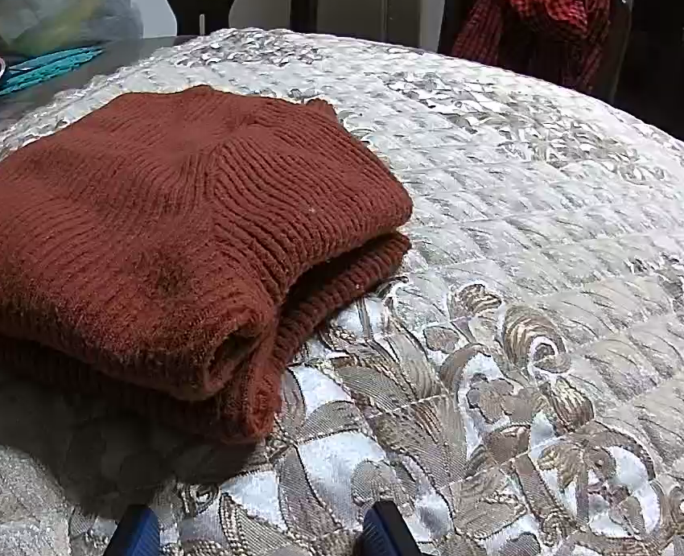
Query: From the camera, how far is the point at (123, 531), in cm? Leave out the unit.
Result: 9.1
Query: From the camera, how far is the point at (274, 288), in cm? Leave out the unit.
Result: 13.3
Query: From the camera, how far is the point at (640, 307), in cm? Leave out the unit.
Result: 20.6
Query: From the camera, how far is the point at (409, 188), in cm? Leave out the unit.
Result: 26.3
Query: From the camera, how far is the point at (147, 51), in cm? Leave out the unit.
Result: 56.6
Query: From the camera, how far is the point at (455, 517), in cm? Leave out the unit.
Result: 12.0
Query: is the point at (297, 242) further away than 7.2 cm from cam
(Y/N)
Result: Y.
